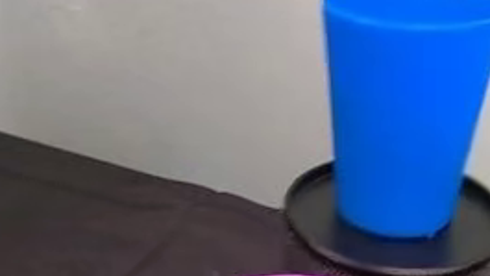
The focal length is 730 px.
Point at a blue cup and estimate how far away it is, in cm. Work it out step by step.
Pixel: (409, 45)
Edges: (331, 109), (479, 109)
Apparent size = 479 - 331 = 148 px
Physical size ~ 4.9 cm
Distance = focal length * physical size / apparent size = 730 * 4.9 / 148 = 24.2 cm
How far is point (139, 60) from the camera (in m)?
0.855
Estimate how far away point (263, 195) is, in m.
0.851
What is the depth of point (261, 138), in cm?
81.8
